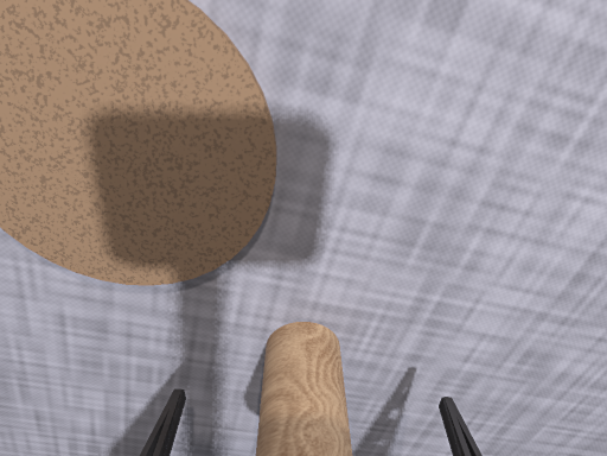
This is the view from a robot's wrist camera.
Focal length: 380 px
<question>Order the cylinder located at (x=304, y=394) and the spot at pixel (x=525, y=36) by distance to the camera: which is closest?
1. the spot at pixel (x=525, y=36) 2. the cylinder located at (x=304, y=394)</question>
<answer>1</answer>
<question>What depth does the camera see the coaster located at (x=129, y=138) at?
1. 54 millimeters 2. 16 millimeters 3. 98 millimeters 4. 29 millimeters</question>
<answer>3</answer>
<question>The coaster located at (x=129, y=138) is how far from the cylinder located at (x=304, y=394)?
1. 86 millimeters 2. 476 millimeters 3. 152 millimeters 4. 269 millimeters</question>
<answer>1</answer>
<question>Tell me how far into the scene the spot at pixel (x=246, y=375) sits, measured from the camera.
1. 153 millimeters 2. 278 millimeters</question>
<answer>1</answer>
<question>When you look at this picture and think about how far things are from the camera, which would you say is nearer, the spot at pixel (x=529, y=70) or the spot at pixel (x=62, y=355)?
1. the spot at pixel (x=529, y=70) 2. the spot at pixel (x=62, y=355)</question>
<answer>1</answer>
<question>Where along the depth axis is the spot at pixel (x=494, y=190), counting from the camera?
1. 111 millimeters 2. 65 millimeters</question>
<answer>1</answer>
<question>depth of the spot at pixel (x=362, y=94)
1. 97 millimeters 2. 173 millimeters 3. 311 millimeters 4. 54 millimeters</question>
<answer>1</answer>
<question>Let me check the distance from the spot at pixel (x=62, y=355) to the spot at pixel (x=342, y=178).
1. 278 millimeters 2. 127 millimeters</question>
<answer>2</answer>
